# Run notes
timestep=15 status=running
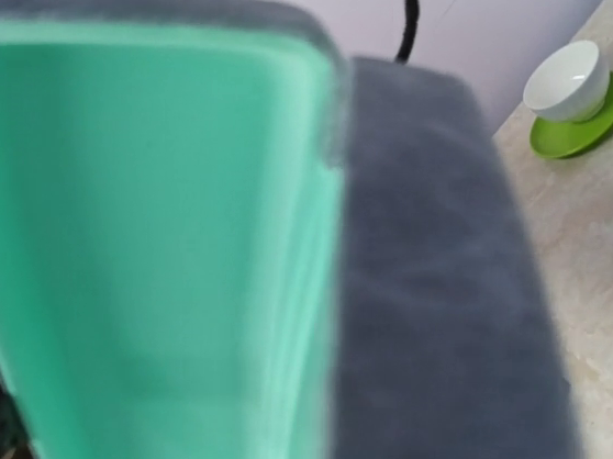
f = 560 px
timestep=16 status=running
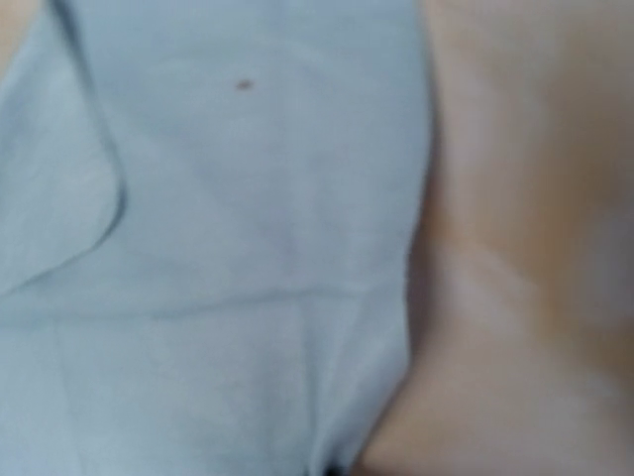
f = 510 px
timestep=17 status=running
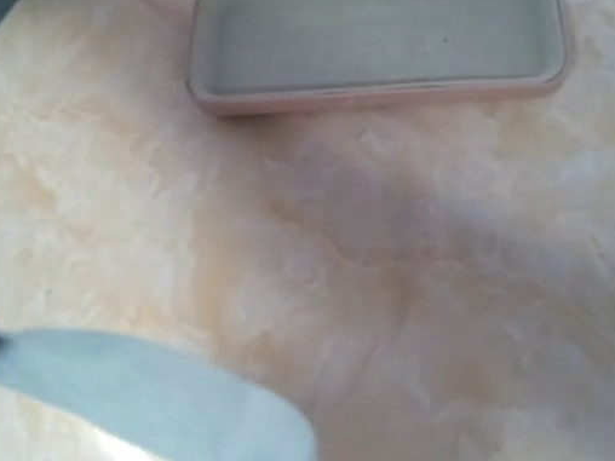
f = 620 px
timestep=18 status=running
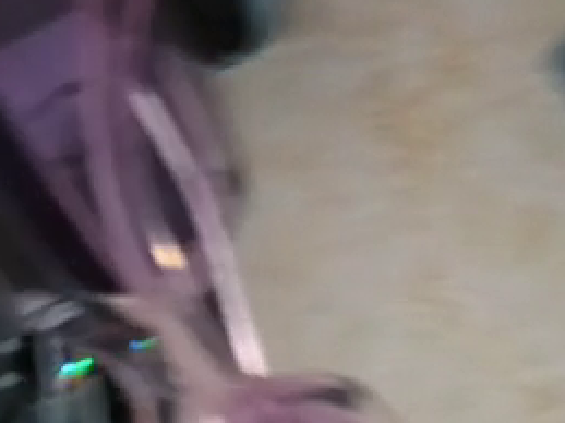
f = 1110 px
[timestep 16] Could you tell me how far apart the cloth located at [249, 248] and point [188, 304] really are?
0.7 inches
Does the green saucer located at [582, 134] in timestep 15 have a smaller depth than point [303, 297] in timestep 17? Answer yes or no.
No
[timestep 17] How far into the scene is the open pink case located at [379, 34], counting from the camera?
10.4 inches
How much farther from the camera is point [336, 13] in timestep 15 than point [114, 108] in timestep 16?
27.6 inches
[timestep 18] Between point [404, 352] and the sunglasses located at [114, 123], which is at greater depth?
Point [404, 352]
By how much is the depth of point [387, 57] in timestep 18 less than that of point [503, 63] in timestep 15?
11.4 inches
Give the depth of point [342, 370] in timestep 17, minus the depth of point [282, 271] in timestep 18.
-12.8 inches
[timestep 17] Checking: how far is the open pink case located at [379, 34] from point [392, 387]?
5.9 inches
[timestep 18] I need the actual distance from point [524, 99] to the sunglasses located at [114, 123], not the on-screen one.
14.9 inches
